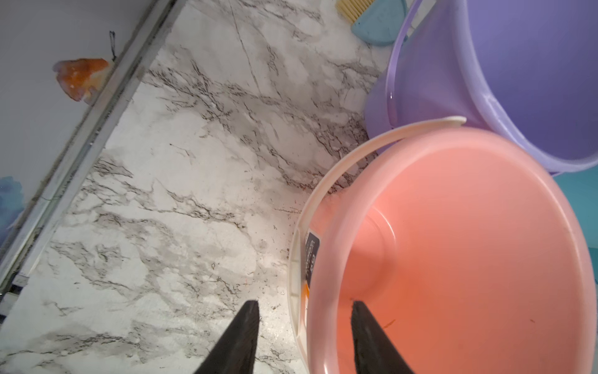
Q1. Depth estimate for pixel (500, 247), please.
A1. 18.2 centimetres

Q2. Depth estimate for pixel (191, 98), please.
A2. 27.2 centimetres

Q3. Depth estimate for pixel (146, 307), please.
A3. 24.2 centimetres

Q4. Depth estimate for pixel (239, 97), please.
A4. 28.6 centimetres

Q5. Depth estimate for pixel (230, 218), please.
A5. 27.0 centimetres

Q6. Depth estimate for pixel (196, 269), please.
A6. 25.7 centimetres

